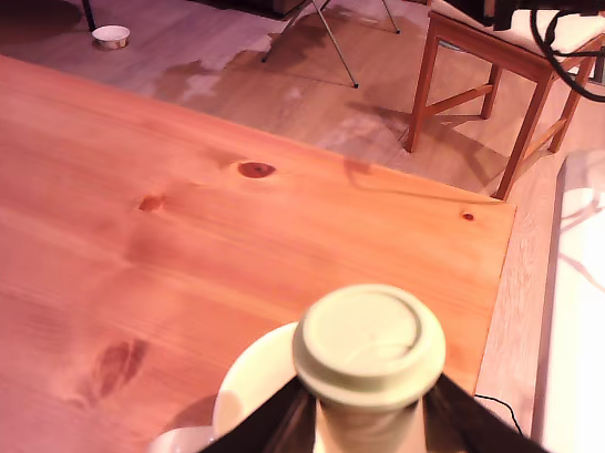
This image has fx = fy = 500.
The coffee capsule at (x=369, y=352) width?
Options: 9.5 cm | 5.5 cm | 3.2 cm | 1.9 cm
3.2 cm
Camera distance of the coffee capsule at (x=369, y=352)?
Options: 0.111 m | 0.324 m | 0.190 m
0.111 m
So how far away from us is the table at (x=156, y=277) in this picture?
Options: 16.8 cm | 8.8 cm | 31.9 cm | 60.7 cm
31.9 cm
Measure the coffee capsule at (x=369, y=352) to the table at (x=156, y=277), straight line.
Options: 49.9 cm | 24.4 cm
24.4 cm
